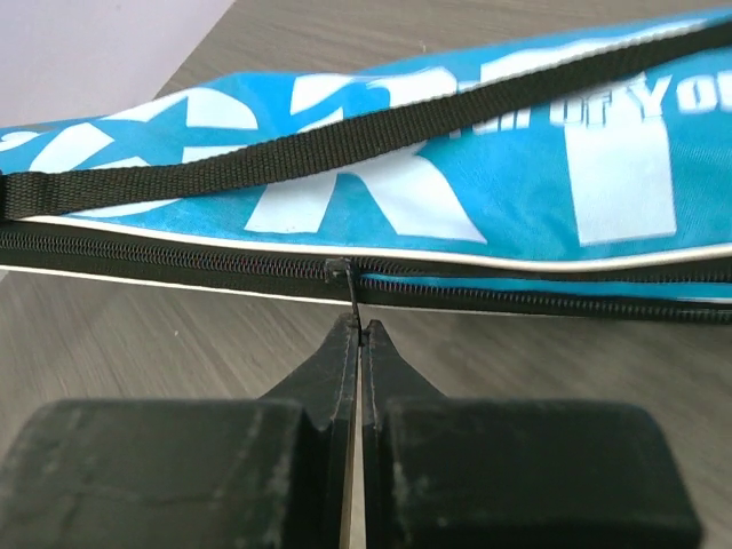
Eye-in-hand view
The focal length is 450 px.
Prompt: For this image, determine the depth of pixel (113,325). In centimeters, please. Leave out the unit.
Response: 33.7

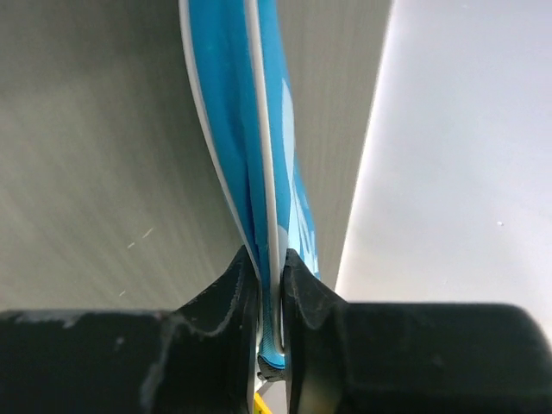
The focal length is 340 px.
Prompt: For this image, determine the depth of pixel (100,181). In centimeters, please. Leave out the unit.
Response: 24.1

